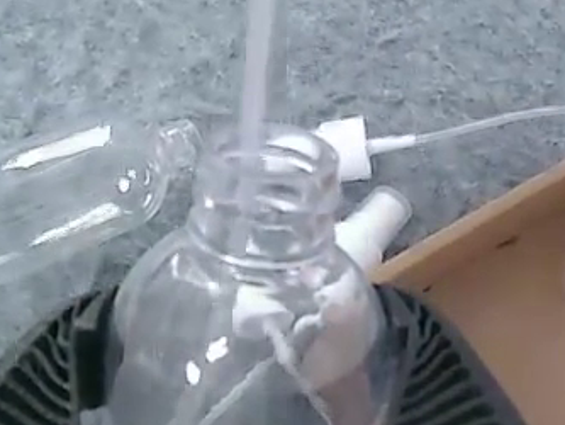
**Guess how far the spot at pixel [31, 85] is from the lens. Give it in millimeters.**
Roughly 290 mm.

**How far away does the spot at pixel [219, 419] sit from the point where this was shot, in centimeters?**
Roughly 11.4 cm.

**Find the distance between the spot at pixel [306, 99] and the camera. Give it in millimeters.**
Roughly 323 mm.

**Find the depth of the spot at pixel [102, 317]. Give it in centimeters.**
Roughly 12.0 cm.

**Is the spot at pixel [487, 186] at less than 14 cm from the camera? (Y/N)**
N.

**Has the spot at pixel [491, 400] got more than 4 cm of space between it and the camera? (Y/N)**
Y.

